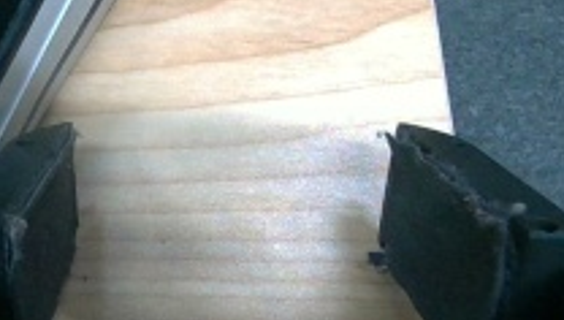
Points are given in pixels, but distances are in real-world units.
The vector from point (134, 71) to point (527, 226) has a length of 8.5 centimeters.
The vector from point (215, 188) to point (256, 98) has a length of 2.3 centimeters.
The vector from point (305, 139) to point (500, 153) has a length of 80.7 centimeters.
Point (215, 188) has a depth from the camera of 11.8 centimeters.
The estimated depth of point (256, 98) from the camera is 12.8 centimeters.
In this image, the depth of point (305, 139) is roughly 12.5 centimeters.
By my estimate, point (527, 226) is 7.2 centimeters from the camera.
